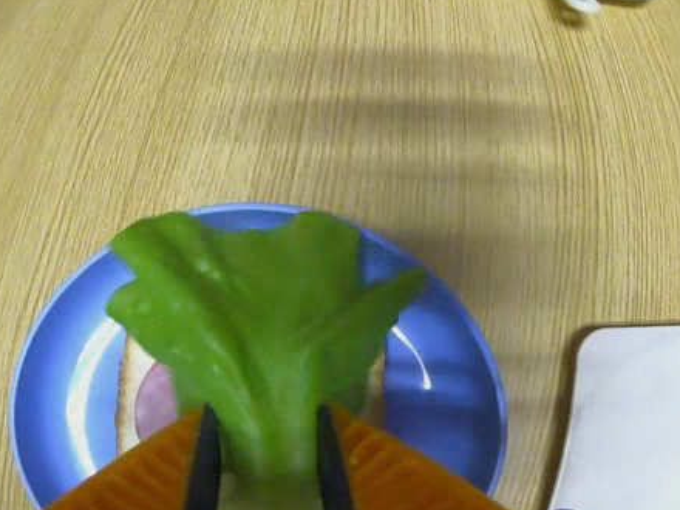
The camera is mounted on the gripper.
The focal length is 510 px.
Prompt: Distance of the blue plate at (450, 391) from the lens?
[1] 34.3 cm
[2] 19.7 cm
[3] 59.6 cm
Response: 2

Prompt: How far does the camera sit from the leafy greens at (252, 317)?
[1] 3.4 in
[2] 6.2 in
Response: 2

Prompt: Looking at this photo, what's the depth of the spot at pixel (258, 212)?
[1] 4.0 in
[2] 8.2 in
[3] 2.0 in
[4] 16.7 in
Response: 2

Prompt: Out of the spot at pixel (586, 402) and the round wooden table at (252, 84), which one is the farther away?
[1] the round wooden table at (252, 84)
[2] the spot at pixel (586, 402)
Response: 1

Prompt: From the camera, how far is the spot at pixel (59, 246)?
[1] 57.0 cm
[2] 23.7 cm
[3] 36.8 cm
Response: 2

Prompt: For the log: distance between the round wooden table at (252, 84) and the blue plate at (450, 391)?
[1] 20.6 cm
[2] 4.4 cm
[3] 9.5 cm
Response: 1

